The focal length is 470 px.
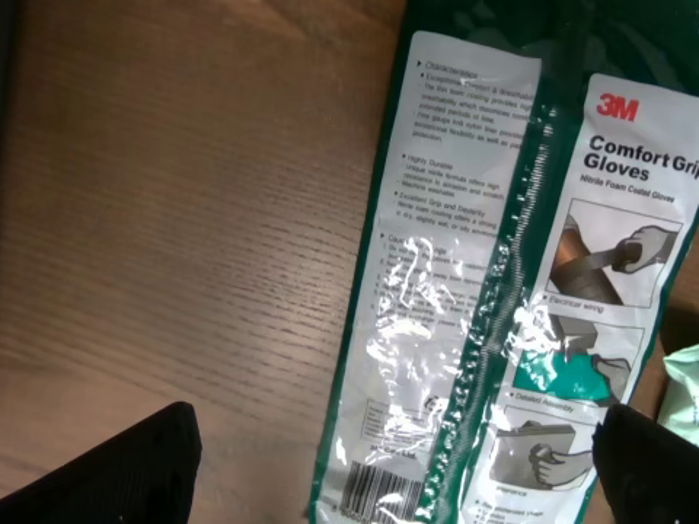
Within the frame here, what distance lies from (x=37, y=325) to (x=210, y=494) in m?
0.123

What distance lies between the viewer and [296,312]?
0.224 meters

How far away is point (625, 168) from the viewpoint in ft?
0.566

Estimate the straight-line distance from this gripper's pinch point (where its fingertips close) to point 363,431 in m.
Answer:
0.135

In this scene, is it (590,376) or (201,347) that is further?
(201,347)

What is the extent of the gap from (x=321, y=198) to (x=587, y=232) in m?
0.111

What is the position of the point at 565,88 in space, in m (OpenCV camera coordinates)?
(0.081, -0.065, 0.169)

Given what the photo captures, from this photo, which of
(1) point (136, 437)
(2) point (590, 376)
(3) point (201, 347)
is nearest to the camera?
(1) point (136, 437)

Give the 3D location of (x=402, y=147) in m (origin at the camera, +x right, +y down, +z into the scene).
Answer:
(0.021, -0.045, 0.186)

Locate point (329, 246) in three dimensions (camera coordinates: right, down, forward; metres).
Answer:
(-0.008, -0.007, 0.213)

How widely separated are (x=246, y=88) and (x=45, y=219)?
4.43 inches

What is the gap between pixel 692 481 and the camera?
6.0cm

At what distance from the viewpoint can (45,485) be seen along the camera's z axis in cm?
6.6

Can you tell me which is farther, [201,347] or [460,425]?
[201,347]

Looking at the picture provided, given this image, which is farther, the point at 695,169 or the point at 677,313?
the point at 677,313

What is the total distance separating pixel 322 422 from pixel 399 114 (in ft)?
0.501

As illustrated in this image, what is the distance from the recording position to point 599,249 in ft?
0.593

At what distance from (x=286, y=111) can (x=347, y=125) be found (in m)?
0.026

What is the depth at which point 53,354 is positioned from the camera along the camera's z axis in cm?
24.8

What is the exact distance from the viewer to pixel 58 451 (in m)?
0.266

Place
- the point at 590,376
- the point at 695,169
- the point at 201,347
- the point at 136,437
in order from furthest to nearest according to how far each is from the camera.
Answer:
the point at 201,347, the point at 590,376, the point at 695,169, the point at 136,437

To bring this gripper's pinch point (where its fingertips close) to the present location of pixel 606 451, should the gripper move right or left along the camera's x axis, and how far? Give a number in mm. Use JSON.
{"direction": "right", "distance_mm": 41}

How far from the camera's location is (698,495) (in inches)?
2.30

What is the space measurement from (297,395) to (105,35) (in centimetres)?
17.8

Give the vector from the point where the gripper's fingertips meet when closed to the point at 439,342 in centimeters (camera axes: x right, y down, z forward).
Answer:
(3.1, 0.1, 10.7)

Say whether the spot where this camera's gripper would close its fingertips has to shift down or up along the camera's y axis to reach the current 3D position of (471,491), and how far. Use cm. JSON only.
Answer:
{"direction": "down", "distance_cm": 7.4}

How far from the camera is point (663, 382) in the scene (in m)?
0.209
